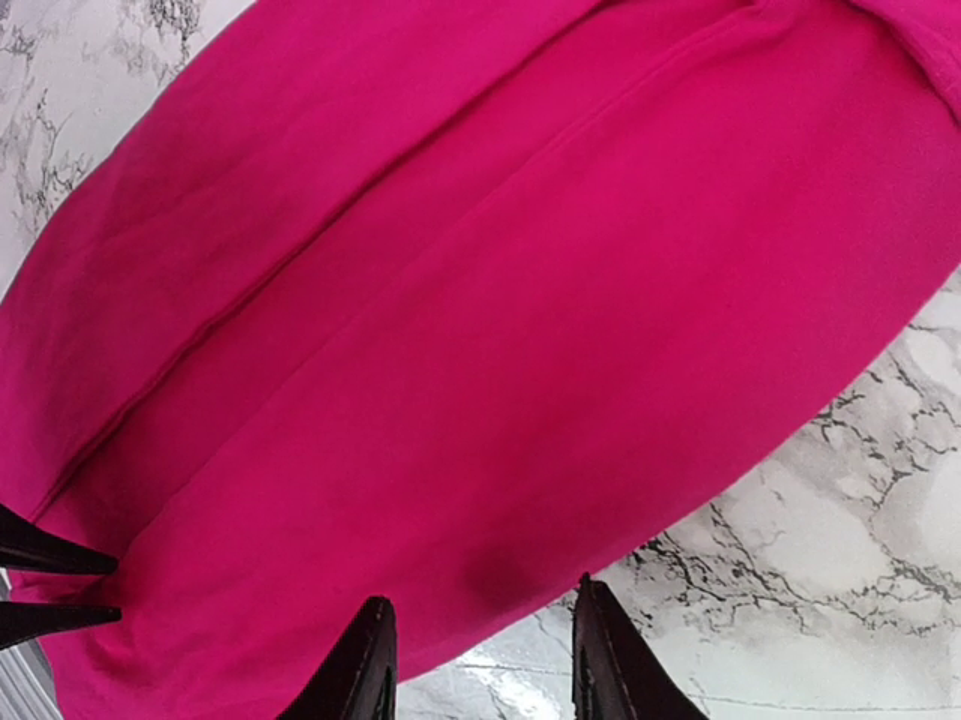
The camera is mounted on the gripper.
**Say whether I should move up or down, in my camera's view, to point at the red cloth seen at x=439, y=293.**
Up

**Estimate how far from the lens the red cloth seen at x=439, y=293 is. [cm]**
13.7 centimetres

**How far must the arm move sideways so the gripper is aligned with the red cloth seen at x=439, y=293? [cm]**
Left: 0.8 centimetres

